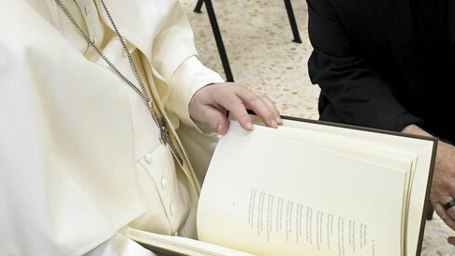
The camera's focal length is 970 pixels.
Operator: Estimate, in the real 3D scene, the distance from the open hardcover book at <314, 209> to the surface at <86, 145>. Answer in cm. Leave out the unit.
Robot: 27.1
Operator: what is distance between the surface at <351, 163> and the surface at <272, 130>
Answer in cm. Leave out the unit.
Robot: 11.1
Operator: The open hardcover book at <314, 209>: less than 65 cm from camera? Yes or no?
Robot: No.
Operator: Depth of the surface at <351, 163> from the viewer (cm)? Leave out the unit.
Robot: 112.6
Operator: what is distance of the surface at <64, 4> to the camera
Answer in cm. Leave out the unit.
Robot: 120.9
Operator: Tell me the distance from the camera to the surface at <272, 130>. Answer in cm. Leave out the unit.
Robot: 118.5
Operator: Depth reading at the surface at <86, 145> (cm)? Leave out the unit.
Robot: 112.1
